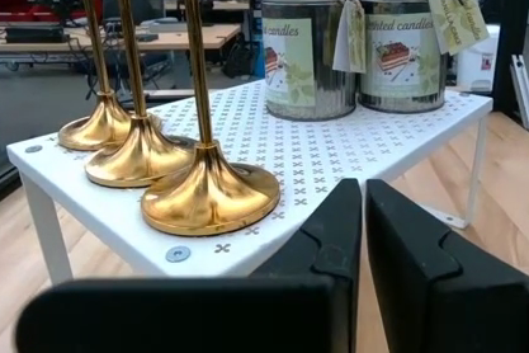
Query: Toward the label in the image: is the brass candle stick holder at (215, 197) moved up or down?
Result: Up.
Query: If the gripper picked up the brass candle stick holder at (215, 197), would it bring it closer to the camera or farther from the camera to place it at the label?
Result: Farther.
